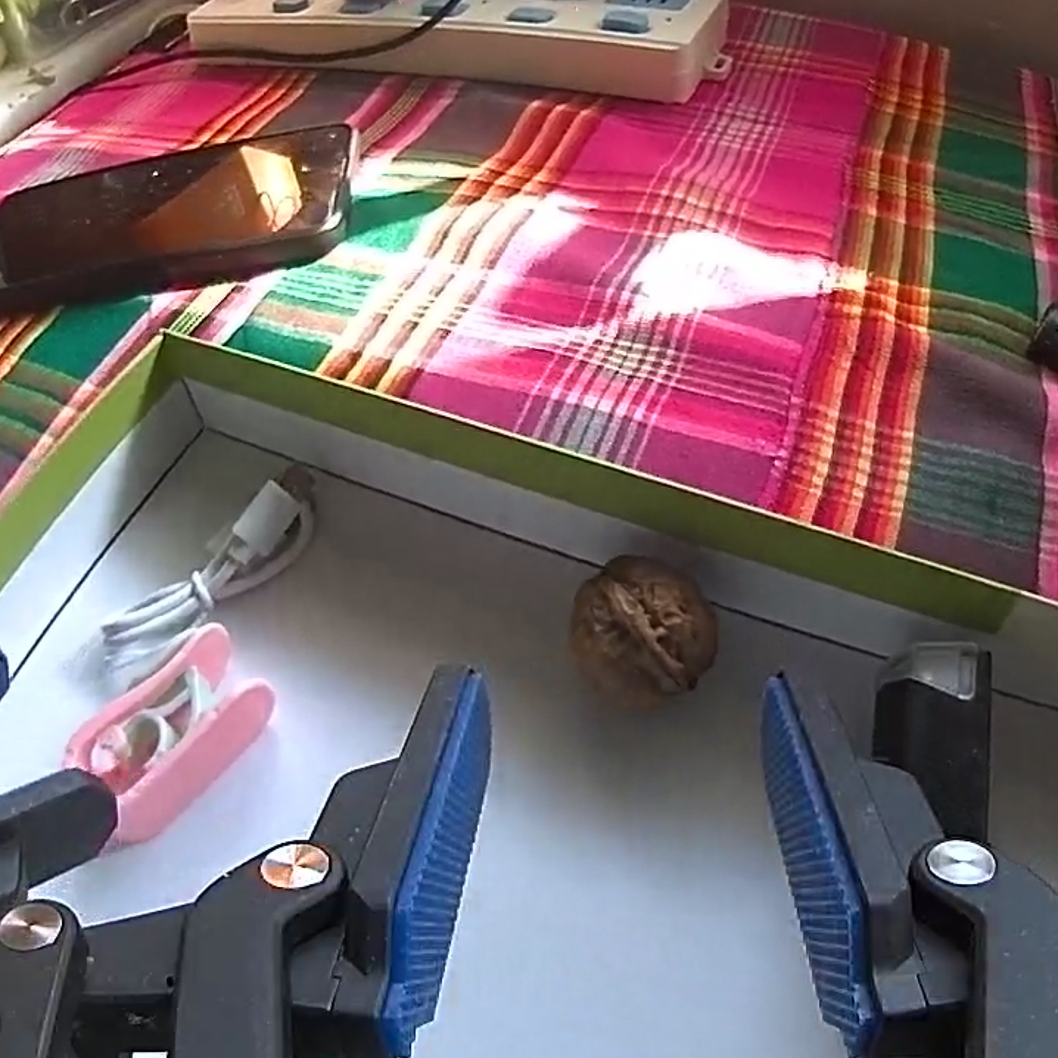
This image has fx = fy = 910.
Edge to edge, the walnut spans 1.0 inches.
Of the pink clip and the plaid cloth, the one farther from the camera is the plaid cloth.
